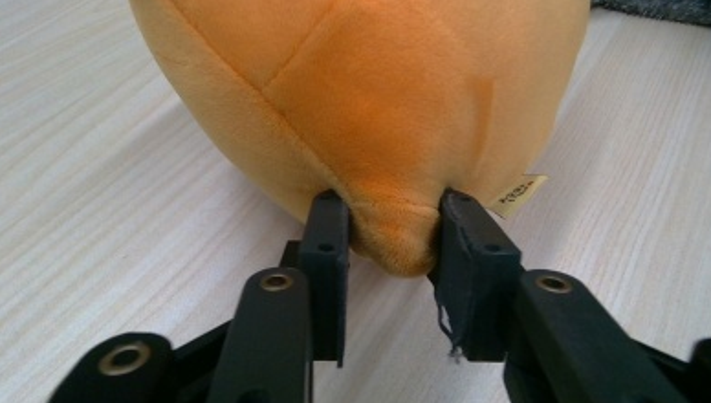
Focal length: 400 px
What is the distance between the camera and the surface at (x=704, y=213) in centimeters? 16.7
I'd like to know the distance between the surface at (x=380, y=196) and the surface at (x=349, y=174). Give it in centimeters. 0.9
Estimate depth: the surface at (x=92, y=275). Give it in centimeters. 14.2
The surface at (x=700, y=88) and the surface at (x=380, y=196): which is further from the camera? surface at (x=700, y=88)
